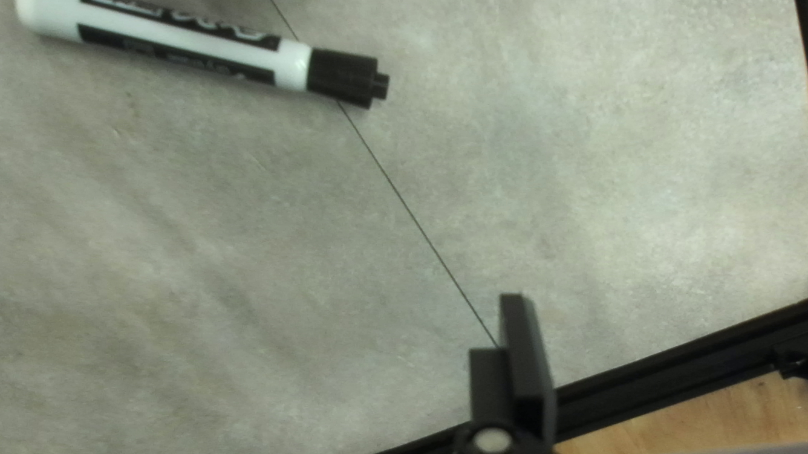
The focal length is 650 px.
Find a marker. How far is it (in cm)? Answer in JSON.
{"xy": [67, 11], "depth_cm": 21.0}
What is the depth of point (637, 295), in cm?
30.4
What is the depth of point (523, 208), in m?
0.28
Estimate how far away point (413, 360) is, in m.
0.33
